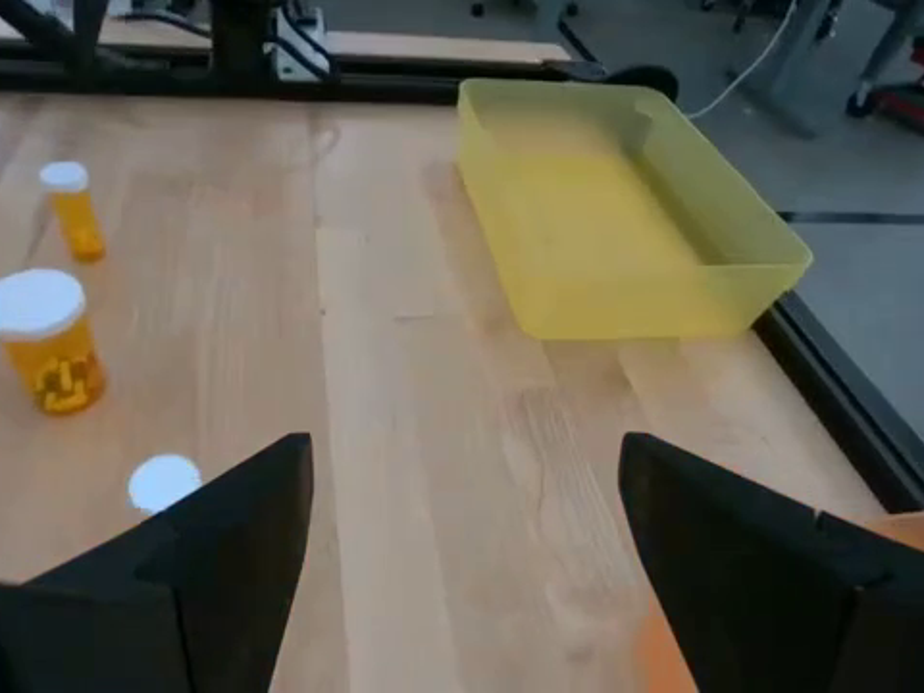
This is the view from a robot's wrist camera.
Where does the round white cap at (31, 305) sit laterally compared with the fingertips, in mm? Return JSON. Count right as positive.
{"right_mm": -186}
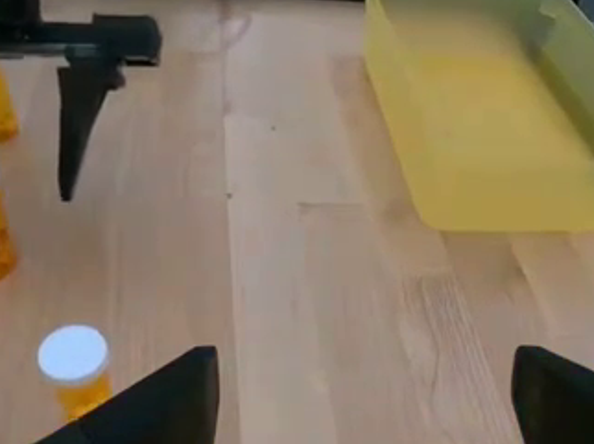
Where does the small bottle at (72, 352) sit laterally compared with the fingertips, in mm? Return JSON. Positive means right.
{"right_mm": -104}
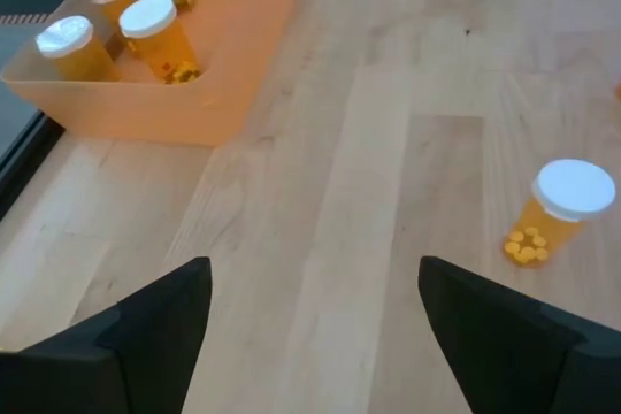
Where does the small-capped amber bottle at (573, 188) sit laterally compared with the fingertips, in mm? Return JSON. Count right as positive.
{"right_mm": 106}
